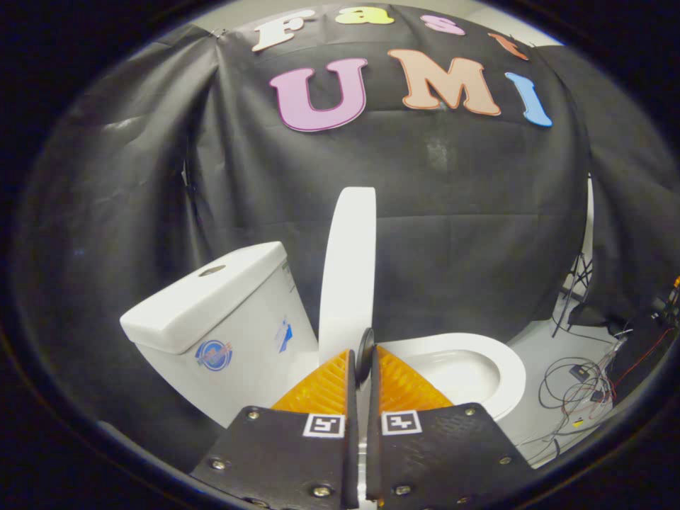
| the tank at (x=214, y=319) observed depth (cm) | 22 |
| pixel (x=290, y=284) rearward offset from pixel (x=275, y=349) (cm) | 14 |
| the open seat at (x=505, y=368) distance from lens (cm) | 33 |
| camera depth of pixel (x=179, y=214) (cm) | 51 |
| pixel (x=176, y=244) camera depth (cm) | 50 |
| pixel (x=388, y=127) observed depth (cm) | 59 |
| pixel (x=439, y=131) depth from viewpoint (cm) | 57 |
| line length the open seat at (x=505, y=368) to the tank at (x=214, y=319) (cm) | 52 |
